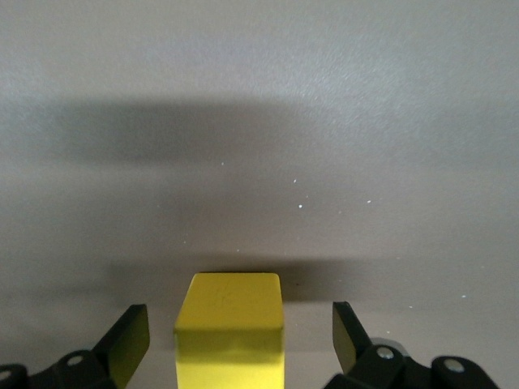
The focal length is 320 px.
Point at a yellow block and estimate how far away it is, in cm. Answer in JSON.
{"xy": [229, 339], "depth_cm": 13.3}
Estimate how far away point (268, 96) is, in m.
0.157
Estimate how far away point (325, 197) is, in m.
0.170
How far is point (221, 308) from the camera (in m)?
0.148
